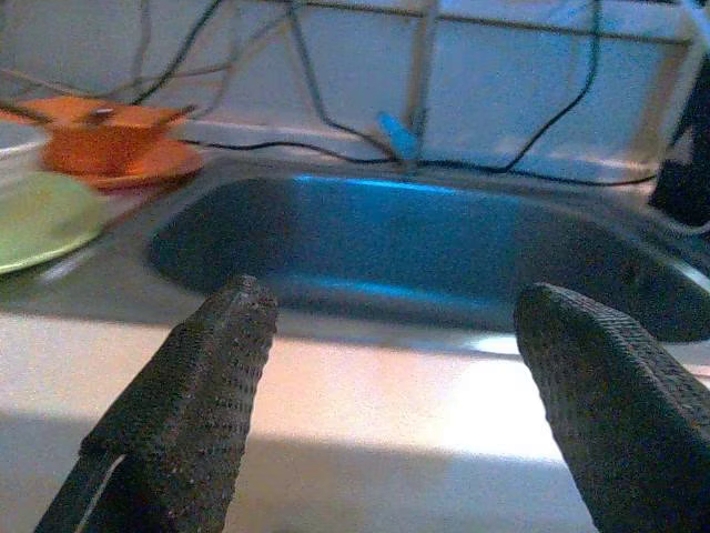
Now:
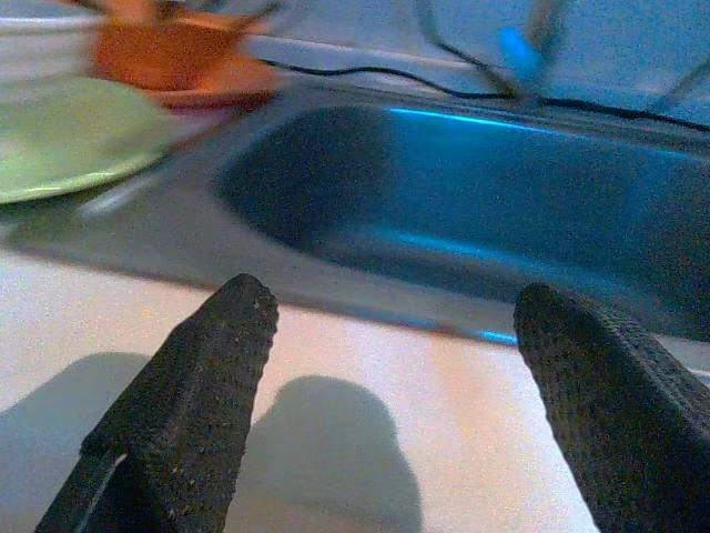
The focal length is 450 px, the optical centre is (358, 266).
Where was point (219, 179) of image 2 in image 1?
[148, 247]
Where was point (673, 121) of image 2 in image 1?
[528, 174]
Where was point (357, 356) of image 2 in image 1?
hidden
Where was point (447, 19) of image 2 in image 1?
[339, 103]
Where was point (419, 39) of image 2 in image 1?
[317, 119]
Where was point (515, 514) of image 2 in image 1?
[326, 427]
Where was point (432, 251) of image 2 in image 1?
[344, 293]
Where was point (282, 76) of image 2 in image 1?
[202, 155]
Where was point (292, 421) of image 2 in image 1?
hidden
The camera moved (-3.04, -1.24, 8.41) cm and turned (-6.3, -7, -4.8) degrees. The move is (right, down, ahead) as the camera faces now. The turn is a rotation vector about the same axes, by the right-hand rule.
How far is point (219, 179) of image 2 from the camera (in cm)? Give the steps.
Same point in image 1: (148, 247)
Lens distortion: small
Without the rotation = (148, 247) rotated by (6.3, 7, 4.8) degrees = (214, 184)
Shift in x = 214 - 219 = -5 px, too small to triangulate
Depth: about 25.8 cm
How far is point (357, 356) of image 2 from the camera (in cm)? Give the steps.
Same point in image 1: hidden, so can't triangulate
Depth: about 13.7 cm
